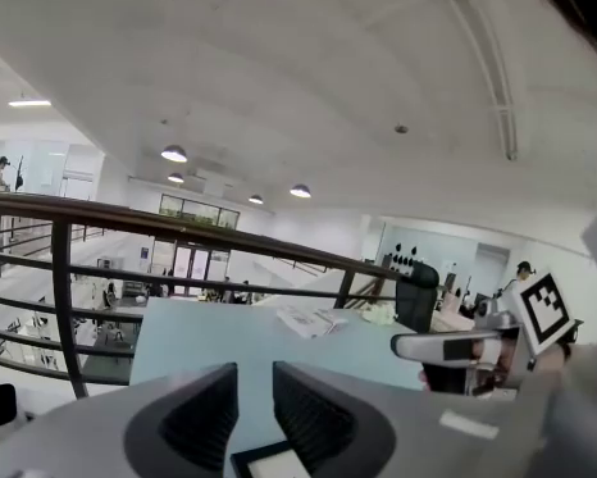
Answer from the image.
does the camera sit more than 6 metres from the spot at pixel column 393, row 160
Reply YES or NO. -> NO
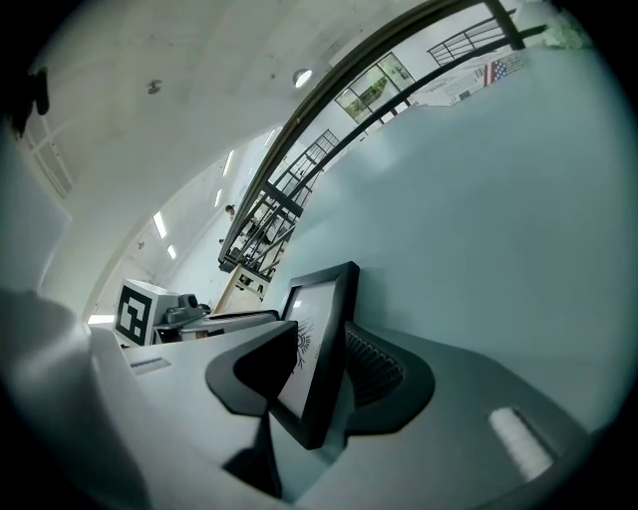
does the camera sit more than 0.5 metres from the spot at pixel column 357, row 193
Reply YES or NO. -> NO
